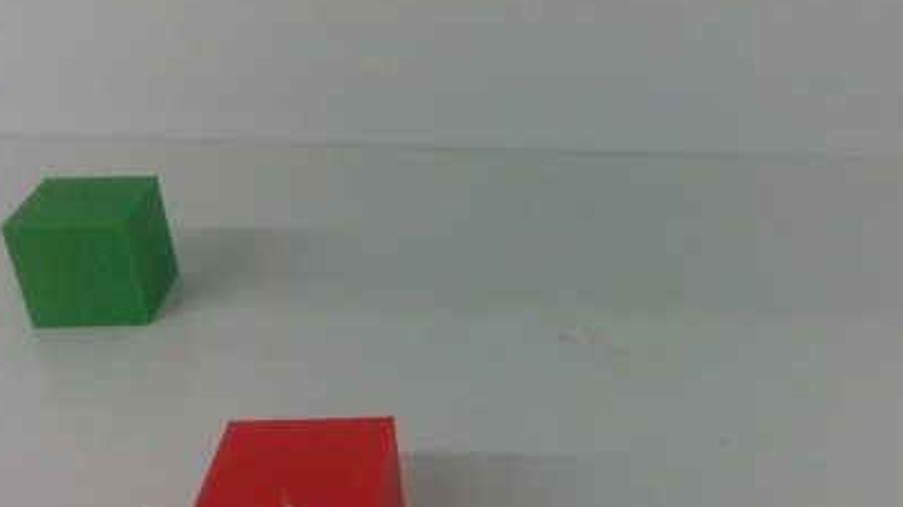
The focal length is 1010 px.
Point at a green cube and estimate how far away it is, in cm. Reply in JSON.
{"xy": [88, 251], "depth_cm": 42.7}
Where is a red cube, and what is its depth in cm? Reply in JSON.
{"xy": [345, 479], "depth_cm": 28.6}
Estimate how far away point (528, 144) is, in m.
0.64
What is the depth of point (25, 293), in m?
0.43
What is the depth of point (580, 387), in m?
0.41
